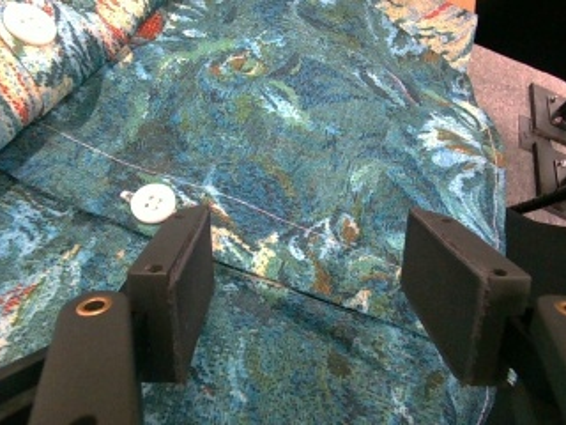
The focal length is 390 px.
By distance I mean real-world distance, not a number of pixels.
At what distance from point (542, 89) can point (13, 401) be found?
1757mm

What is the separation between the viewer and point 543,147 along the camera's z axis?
1241 mm

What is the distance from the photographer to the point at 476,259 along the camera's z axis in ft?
0.249

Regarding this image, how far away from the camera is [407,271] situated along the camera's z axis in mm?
98

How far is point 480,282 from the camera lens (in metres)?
0.071

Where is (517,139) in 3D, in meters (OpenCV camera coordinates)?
(0.766, -0.240, 1.262)

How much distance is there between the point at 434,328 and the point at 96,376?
6.8cm

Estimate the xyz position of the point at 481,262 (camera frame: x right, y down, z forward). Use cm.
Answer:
(3.8, 1.0, 7.4)

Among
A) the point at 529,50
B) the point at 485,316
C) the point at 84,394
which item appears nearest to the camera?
the point at 84,394

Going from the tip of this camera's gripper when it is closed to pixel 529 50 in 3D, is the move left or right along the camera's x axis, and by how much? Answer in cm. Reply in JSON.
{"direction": "right", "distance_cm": 72.1}

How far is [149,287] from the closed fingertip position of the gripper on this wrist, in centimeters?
5.6

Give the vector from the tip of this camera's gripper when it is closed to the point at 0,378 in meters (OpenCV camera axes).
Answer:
(-0.050, 0.018, -0.057)

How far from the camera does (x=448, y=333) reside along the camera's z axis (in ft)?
0.264

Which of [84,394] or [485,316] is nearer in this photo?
[84,394]

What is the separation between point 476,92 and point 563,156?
349 millimetres

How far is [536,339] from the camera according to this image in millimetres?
64

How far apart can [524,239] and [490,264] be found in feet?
0.646

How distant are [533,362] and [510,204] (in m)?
1.189

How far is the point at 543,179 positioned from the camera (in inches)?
45.47

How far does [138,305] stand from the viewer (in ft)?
0.225

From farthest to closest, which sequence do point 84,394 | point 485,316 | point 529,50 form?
point 529,50 > point 485,316 > point 84,394

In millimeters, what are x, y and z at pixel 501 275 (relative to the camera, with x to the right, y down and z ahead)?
(40, 12, 71)

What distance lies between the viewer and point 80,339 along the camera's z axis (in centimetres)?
5.7

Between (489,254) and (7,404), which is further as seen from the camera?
(489,254)
